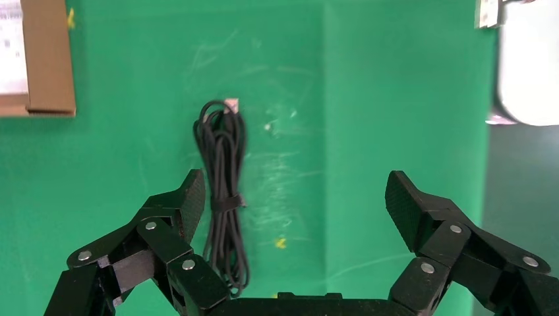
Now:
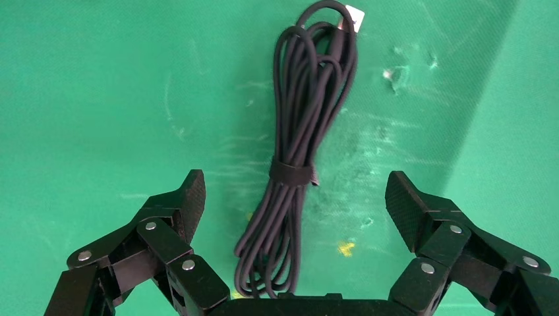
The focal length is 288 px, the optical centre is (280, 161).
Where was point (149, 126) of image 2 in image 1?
[135, 195]
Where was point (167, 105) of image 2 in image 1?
[142, 179]
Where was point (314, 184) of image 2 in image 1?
[244, 206]
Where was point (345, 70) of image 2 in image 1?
[236, 133]
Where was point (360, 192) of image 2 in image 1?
[276, 203]
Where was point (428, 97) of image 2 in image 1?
[296, 133]
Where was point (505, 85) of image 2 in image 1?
[340, 114]
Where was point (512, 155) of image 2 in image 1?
[363, 154]
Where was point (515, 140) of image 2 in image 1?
[361, 145]
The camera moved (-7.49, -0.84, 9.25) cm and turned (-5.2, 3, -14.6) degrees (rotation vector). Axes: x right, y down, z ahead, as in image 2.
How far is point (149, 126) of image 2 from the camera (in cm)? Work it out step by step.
Same point in image 1: (135, 195)
Lens distortion: small
With the camera's turn undone = (135, 195) rotated by (5.2, -3, 14.6) degrees = (115, 129)
Parallax in x = 115 - 149 = -34 px
Pixels from centre = 115 - 280 = -165 px
Depth = (focal length * move right - pixels from centre * move ahead) / parallax = (288 * (-7.49) - (-165) * 9.25) / (-34) = (-2157.12 - (-1526.25)) / (-34) = -630.87 / (-34) = 18.6 cm
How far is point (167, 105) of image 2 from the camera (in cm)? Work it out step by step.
Same point in image 1: (142, 179)
Lens distortion: small
With the camera's turn undone = (142, 179) rotated by (5.2, -3, 14.6) degrees = (126, 115)
Parallax in x = 126 - 167 = -41 px
Pixels from centre = 126 - 280 = -154 px
Depth = (focal length * move right - pixels from centre * move ahead) / parallax = (288 * (-7.49) - (-154) * 9.25) / (-41) = (-2157.12 - (-1424.5)) / (-41) = -732.62 / (-41) = 17.9 cm
